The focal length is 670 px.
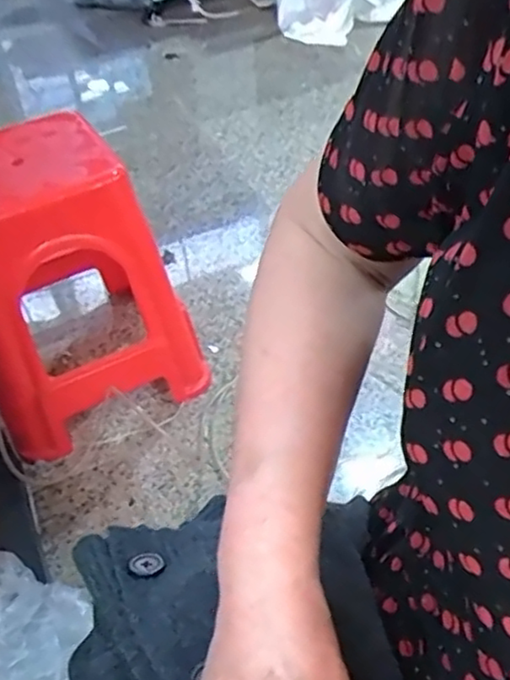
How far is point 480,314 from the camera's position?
0.673ft

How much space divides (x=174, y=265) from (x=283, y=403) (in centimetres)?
147.5

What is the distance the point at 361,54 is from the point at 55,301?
1.596 m

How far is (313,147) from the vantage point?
2206mm

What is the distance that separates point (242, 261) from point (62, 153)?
2.236 feet

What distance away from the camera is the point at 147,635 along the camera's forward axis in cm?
35.2

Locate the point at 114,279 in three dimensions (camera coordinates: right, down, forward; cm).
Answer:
(-35.1, -14.9, 167.9)

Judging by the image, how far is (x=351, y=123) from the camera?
29.7 cm

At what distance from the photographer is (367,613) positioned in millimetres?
337

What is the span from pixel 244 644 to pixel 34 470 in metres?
1.135

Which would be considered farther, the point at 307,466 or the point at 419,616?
the point at 419,616

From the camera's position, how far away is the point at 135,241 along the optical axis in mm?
1236

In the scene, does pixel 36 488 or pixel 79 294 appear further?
pixel 79 294

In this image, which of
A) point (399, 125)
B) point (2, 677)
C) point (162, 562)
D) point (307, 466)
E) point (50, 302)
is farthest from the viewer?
point (50, 302)

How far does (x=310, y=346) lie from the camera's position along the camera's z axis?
31.6cm

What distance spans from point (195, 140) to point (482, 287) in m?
2.206

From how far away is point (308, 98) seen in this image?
2.471 m

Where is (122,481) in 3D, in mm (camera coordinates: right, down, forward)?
(-257, 274, 1277)

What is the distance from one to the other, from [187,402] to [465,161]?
1.199m

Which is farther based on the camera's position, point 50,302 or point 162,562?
point 50,302

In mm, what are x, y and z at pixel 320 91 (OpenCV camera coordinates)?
(236, -888, 2478)

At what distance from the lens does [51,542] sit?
117.6 centimetres

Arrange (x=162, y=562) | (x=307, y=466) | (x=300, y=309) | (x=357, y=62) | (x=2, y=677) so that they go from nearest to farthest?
(x=307, y=466)
(x=300, y=309)
(x=162, y=562)
(x=2, y=677)
(x=357, y=62)
